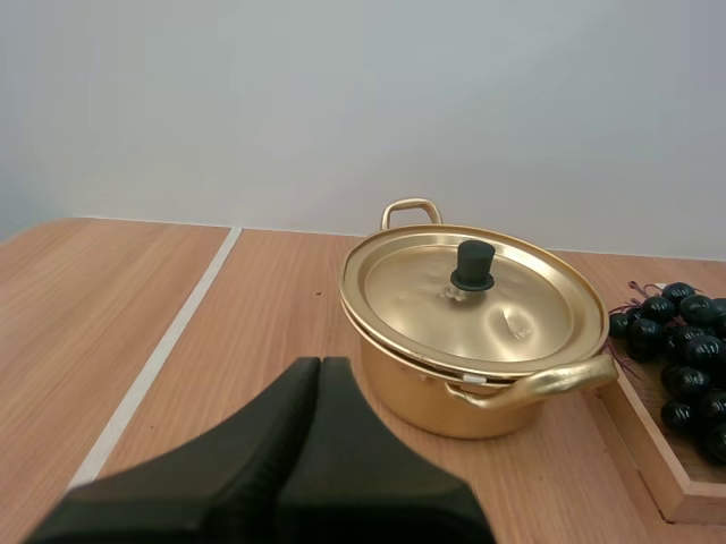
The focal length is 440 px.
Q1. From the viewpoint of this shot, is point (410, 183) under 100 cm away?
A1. Yep

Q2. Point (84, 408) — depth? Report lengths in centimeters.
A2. Looks like 27.4 cm.

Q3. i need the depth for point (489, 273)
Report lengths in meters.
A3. Roughly 0.283 m from the viewpoint.

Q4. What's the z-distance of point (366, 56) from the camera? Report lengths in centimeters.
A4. About 39.4 cm.

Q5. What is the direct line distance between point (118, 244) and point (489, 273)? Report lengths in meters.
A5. Estimated: 0.377 m.

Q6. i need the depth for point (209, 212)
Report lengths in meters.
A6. Approximately 0.488 m.

